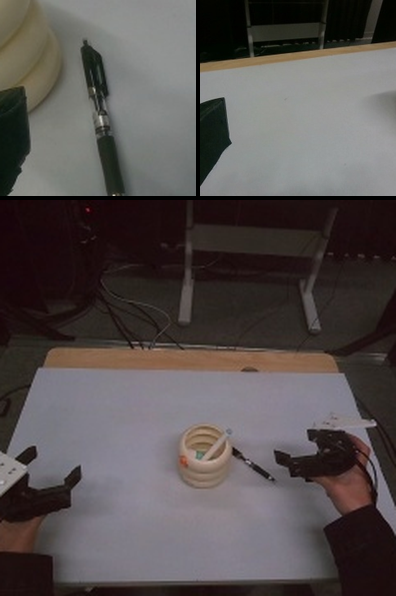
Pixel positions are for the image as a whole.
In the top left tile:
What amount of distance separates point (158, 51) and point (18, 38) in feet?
0.370

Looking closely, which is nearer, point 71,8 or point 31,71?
point 31,71

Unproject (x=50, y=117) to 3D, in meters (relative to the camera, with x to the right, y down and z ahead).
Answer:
(-0.035, 0.014, 0.226)

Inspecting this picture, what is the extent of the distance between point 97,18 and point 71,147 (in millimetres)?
127

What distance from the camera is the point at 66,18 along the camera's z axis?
0.920ft

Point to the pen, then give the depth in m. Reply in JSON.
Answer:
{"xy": [101, 124], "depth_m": 0.203}

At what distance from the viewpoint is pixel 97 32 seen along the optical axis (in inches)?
10.32

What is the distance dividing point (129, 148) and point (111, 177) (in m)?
0.025

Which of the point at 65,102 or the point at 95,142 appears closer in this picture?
the point at 95,142

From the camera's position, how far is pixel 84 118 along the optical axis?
219 millimetres

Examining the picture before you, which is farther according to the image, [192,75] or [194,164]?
[192,75]

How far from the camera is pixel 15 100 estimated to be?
0.084 m

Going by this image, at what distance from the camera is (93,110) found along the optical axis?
216 millimetres

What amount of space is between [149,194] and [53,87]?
0.367ft

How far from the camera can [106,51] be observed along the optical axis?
9.79 inches

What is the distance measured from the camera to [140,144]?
20.0 centimetres

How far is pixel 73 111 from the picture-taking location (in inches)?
8.84

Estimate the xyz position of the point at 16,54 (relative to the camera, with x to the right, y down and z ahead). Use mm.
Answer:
(-49, -27, 186)
